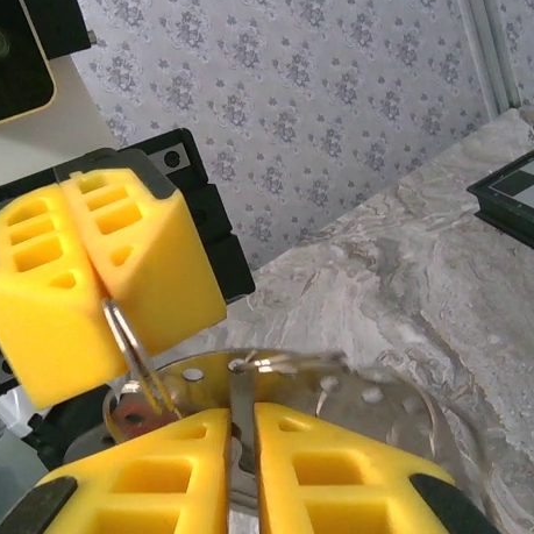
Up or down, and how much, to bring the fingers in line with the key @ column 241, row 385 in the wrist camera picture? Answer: up 0.5 centimeters
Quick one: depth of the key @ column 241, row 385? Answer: 9.7 centimeters
